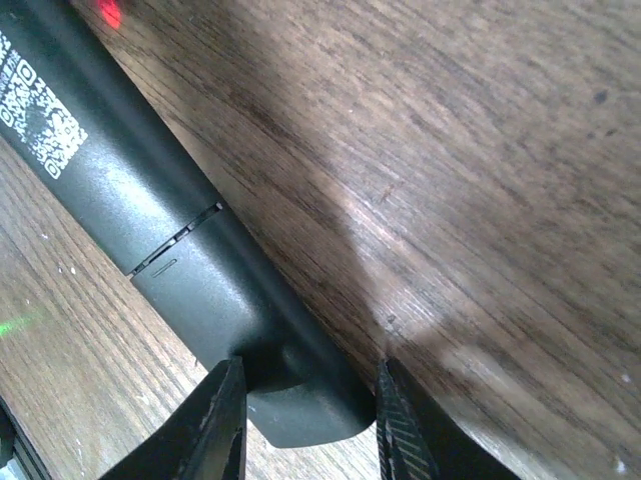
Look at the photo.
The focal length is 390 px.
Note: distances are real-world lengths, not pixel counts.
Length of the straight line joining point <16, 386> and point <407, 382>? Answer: Best guess: 0.326 metres.
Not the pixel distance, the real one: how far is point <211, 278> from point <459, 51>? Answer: My estimate is 0.067 metres.
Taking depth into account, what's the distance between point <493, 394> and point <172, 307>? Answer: It's about 0.075 metres.
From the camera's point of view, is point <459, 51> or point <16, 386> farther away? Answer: point <16, 386>
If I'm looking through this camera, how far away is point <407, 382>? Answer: Approximately 0.077 metres.
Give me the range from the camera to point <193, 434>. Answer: I'd estimate 0.060 metres.
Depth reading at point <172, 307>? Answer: 0.094 metres from the camera.
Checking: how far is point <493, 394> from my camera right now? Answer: Roughly 0.083 metres from the viewpoint.
